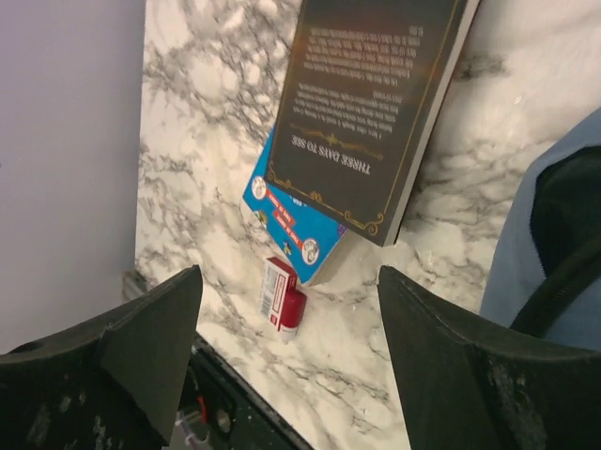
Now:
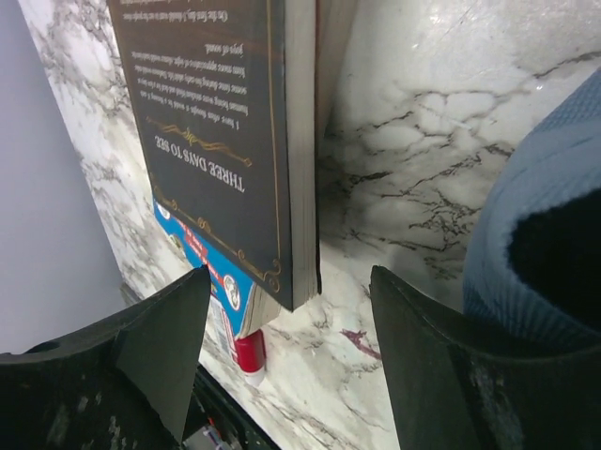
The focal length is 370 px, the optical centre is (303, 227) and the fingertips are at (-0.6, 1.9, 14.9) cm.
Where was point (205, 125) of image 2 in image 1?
[351, 134]
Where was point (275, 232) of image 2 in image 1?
[387, 196]
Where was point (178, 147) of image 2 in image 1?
[315, 145]
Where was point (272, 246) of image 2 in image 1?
[380, 206]
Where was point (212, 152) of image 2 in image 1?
[350, 150]
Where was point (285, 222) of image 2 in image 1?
[398, 190]
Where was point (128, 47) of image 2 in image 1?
[296, 80]
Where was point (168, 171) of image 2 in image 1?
[294, 160]
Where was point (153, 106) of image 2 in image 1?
[303, 118]
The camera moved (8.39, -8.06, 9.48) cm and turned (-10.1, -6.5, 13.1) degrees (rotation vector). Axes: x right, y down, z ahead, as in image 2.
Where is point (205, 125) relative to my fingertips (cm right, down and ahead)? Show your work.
In image 1: (351, 134)
Lens distortion: small
Corrected for the turn = (351, 134) rotated by (10.1, 6.5, -13.1) degrees = (367, 44)
Shift in x = 367 − 205 = 162 px
Pixels from centre = 367 − 303 = 64 px
Depth = (focal length × move right − pixels from centre × move ahead) ÷ shift = (370 × 8.39 − 64 × 9.48) ÷ 162 = (3104.3 − 606.72) ÷ 162 = 2497.58 ÷ 162 = 15.4 cm
Right of the camera = (x − centre x) × depth ÷ focal length = (205 − 303) × 15.4 ÷ 370 = -4.1 cm
Down from the camera = (y − centre y) × depth ÷ focal length = (125 − 227) × 15.4 ÷ 370 = -4.2 cm
From the fingertips = (right, down, depth) − fingertips = (-4.1, -4.2, 15.4) − (-0.6, 1.9, 14.9) = (-3.5, -6.1, 0.5) cm
Would closing now pinch that exact spot? no
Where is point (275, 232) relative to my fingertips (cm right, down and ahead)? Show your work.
In image 1: (387, 196)
Lens distortion: small
Corrected for the turn = (387, 196) rotated by (10.1, 6.5, -13.1) degrees = (418, 102)
Shift in x = 418 − 275 = 143 px
Pixels from centre = 418 − 303 = 115 px
Depth = (focal length × move right − pixels from centre × move ahead) ÷ shift = (370 × 8.39 − 115 × 9.48) ÷ 143 = (3104.3 − 1090.2) ÷ 143 = 2014.1 ÷ 143 = 14.1 cm
Right of the camera = (x − centre x) × depth ÷ focal length = (275 − 303) × 14.1 ÷ 370 = -1.1 cm
Down from the camera = (y − centre y) × depth ÷ focal length = (232 − 227) × 14.1 ÷ 370 = 0.2 cm
From the fingertips = (right, down, depth) − fingertips = (-1.1, 0.2, 14.1) − (-0.6, 1.9, 14.9) = (-0.5, -1.7, -0.8) cm
Would closing now pinch that exact spot? maybe
